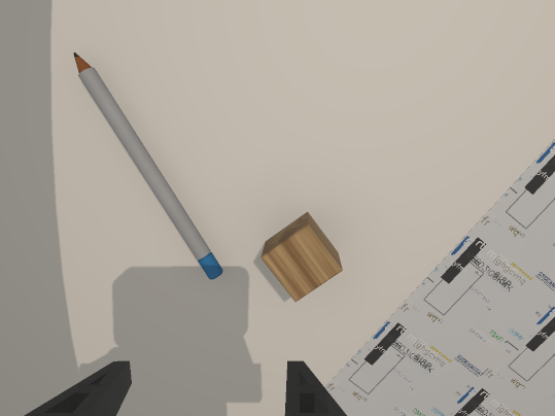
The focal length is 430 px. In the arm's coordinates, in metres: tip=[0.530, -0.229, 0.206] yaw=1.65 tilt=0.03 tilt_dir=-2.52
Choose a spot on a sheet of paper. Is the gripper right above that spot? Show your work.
Sheet of paper: at (512, 313)
Spot straight below the gripper: (262, 224)
Offset right in the picture ~ 0.139 m
Offset up in the picture ~ -0.052 m
Picture right, in the arm's axes = (cos(yaw), sin(yaw)) = (cos(1.65), sin(1.65)) = (-0.079, 0.997)
Picture up, in the arm's axes = (-sin(yaw), cos(yaw)) = (-0.997, -0.079)
Move = offset right * picture right + offset up * picture up = 0.139 * (-0.079, 0.997) + (-0.052) * (-0.997, -0.079) = (0.041, 0.143) m
Goal = tip + move = (0.530, -0.229) + (0.041, 0.143) = (0.571, -0.086) m
Length of the move = sqrt(0.041**2 + 0.143**2) = 0.149 m
Lined up (within 0.02 m)? 0.149 >= 0.02, so no
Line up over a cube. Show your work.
Cube: at (301, 256)
Spot straight below the gripper: (262, 224)
Offset right in the picture ~ 0.021 m
Offset up in the picture ~ -0.009 m
Picture right, in the arm's axes = (cos(yaw), sin(yaw)) = (cos(1.65), sin(1.65)) = (-0.079, 0.997)
Picture up, in the arm's axes = (-sin(yaw), cos(yaw)) = (-0.997, -0.079)
Move = offset right * picture right + offset up * picture up = 0.021 * (-0.079, 0.997) + (-0.009) * (-0.997, -0.079) = (0.007, 0.022) m
Goal = tip + move = (0.530, -0.229) + (0.007, 0.022) = (0.537, -0.207) m
Length of the move = sqrt(0.007**2 + 0.022**2) = 0.023 m
Already lined up (within 0.02 m)? 0.023 >= 0.02, so no
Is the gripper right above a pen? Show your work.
Pen: at (147, 168)
Spot straight below the gripper: (262, 224)
Offset right in the picture ~ -0.058 m
Offset up in the picture ~ 0.033 m
Picture right, in the arm's axes = (cos(yaw), sin(yaw)) = (cos(1.65), sin(1.65)) = (-0.079, 0.997)
Picture up, in the arm's axes = (-sin(yaw), cos(yaw)) = (-0.997, -0.079)
Move = offset right * picture right + offset up * picture up = -0.058 * (-0.079, 0.997) + 0.033 * (-0.997, -0.079) = (-0.028, -0.060) m
Goal = tip + move = (0.530, -0.229) + (-0.028, -0.060) = (0.502, -0.289) m
Length of the move = sqrt((-0.028)**2 + (-0.060)**2) = 0.066 m
Lined up (within 0.02 m)? 0.066 >= 0.02, so no
